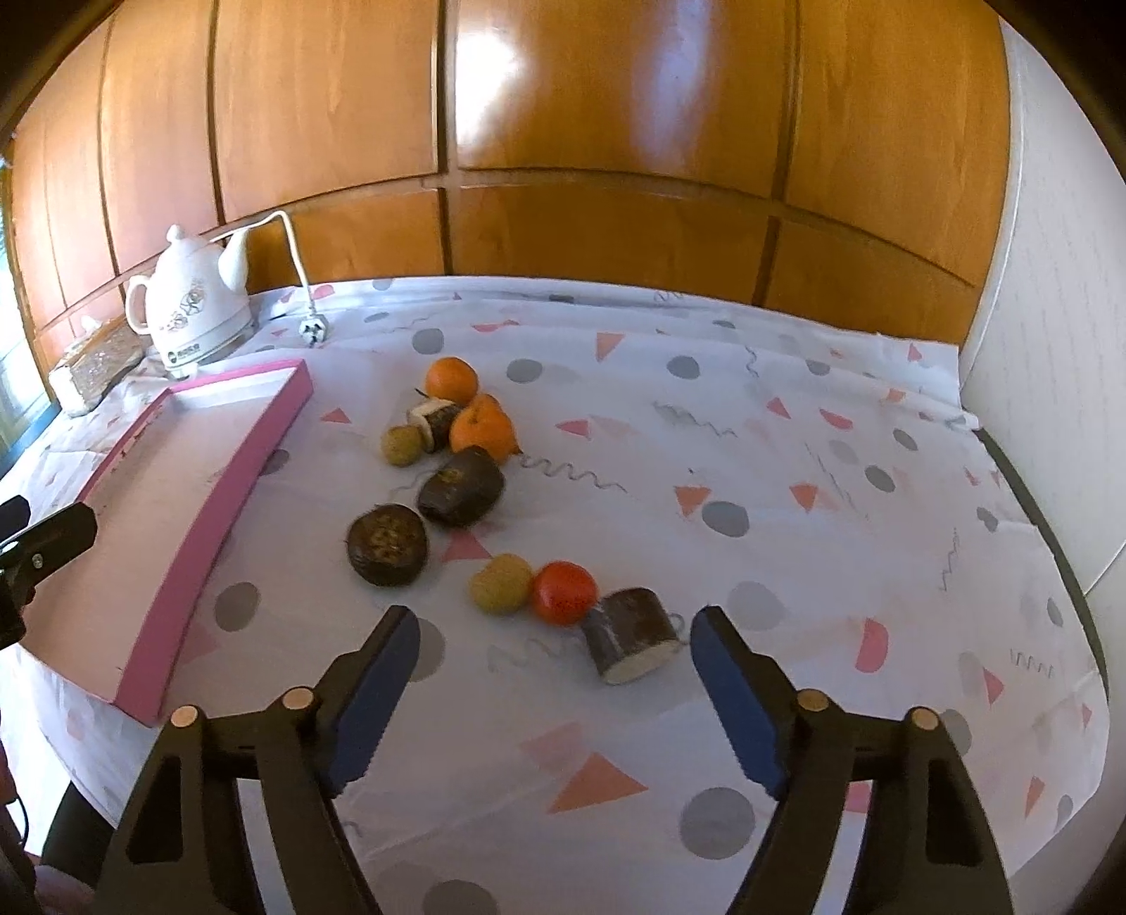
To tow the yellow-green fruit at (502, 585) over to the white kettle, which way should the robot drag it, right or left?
left
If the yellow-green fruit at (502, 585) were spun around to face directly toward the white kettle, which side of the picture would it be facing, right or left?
left
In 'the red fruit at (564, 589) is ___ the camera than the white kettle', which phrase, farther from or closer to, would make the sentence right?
closer to
